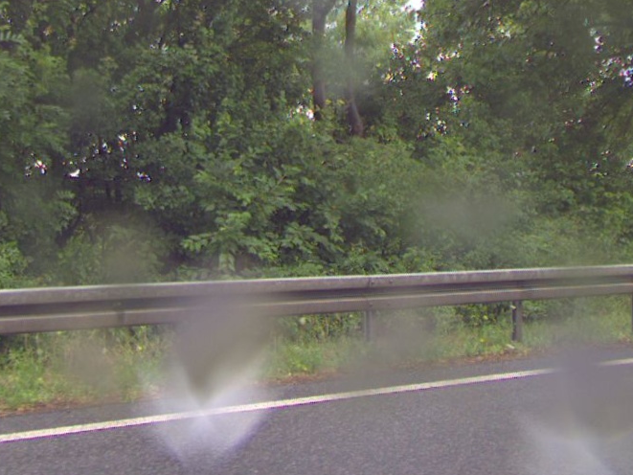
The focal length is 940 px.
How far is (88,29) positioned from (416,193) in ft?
14.5

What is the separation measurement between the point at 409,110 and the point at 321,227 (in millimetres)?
4969

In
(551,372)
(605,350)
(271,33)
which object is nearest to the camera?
(551,372)

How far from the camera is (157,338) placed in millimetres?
9446

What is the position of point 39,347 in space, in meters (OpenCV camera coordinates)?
(-2.50, 0.97, 8.30)

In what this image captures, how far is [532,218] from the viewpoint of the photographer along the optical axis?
14602 millimetres

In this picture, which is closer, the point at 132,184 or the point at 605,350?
the point at 605,350

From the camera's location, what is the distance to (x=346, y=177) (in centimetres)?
1301

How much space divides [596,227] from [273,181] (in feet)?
18.1

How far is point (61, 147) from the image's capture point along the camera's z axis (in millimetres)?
9776

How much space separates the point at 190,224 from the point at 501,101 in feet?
22.3

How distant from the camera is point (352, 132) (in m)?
14.4

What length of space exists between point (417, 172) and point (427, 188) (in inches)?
12.5

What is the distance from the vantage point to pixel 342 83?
14.7 m

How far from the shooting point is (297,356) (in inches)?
323

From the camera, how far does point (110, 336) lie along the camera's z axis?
933 cm

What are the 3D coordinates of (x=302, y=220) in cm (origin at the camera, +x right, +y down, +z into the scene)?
(-21, -21, 1196)

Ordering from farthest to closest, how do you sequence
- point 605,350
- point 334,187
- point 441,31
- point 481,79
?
point 441,31 > point 481,79 > point 334,187 > point 605,350

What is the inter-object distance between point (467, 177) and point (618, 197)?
5.18 metres

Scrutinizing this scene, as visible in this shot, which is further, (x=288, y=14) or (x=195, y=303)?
(x=288, y=14)

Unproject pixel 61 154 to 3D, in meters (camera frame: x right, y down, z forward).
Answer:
(-2.80, -0.87, 10.09)

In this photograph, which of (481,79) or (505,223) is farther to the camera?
(481,79)

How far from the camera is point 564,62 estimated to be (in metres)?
16.3
